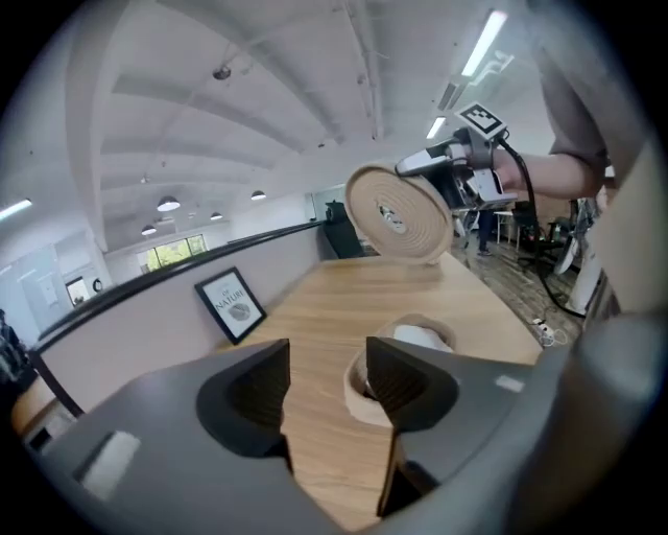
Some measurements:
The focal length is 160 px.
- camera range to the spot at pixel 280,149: 459.0 centimeters
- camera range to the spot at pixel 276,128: 338.3 centimeters
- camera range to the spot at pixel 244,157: 430.9 centimeters
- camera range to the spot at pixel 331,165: 511.7 centimeters
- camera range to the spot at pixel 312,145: 491.6 centimeters
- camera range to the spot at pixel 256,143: 377.6 centimeters
